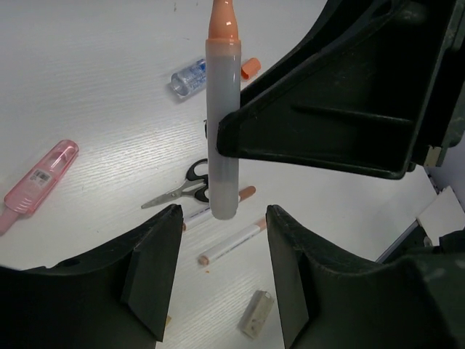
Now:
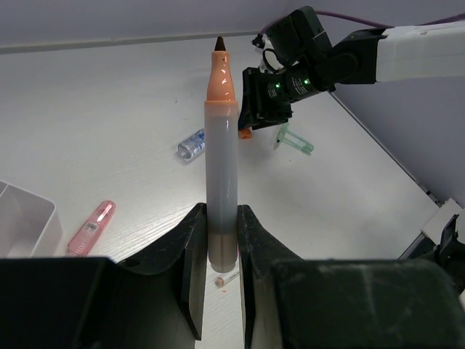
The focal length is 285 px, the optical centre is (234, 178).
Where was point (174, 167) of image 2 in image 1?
[163, 104]
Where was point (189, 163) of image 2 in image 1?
[185, 101]
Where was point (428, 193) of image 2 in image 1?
[429, 175]
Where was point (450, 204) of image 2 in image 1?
[447, 192]
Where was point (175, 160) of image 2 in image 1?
[166, 94]
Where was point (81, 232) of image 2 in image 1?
[25, 182]
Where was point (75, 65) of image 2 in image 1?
out of view
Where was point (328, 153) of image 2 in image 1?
hidden
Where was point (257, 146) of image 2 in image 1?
hidden
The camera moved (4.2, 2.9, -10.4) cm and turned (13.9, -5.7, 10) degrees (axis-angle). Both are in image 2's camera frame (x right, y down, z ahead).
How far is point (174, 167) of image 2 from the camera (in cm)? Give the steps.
Same point in image 1: (163, 104)
Lens distortion: small
With the camera's turn undone = (163, 104) rotated by (-13.9, 5.7, -10) degrees = (189, 185)
Shift in y = 185 - 167 = 18 px
Pixels from centre = 185 - 178 = 7 px
Depth = (focal length × move down - pixels from centre × move ahead) / shift = (285 × 2.9 - 7 × (-10.4)) / 18 = (826.5 - (-72.8)) / 18 = 899.3 / 18 = 50.0 cm
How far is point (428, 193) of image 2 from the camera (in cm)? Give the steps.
Same point in image 1: (429, 175)
Lens distortion: small
With the camera's turn undone = (429, 175) rotated by (-13.9, 5.7, -10) degrees = (479, 207)
Shift in x = 479 - 428 = 51 px
Pixels from centre = 479 - 234 = 245 px
Depth = (focal length × move right - pixels from centre × move ahead) / shift = (285 × 4.2 - 245 × (-10.4)) / 51 = (1197 - (-2548)) / 51 = 3745 / 51 = 73.4 cm
